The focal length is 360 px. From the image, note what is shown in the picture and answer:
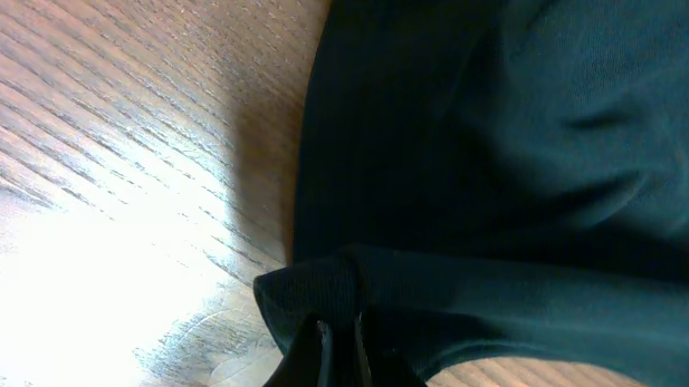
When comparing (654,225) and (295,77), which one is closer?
(295,77)

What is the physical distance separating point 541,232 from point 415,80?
3.69 inches

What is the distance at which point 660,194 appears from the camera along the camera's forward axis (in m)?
0.179

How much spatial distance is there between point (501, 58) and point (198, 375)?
0.183 metres

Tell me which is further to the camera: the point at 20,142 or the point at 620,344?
the point at 620,344

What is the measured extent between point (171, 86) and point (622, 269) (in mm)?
224

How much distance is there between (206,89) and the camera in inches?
5.14

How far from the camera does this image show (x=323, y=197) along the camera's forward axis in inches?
5.75

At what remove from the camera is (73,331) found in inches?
5.43

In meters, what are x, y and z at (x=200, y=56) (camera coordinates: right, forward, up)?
(-0.051, 0.128, 0.049)

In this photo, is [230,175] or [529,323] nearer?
[230,175]

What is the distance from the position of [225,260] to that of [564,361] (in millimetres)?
193

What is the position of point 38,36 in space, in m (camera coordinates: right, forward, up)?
(-0.098, 0.115, 0.051)

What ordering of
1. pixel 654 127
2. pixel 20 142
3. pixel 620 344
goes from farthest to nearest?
pixel 620 344 → pixel 654 127 → pixel 20 142

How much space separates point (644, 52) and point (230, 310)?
213 millimetres

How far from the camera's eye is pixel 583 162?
0.165 metres

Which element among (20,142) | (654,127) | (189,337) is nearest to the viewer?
(20,142)

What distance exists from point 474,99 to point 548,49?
0.126 ft

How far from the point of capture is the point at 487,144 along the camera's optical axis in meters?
0.153

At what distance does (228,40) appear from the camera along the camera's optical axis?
0.422ft

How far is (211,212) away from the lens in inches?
5.54

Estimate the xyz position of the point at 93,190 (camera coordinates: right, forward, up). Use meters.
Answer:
(-0.090, 0.129, 0.001)

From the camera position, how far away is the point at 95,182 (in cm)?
12.8
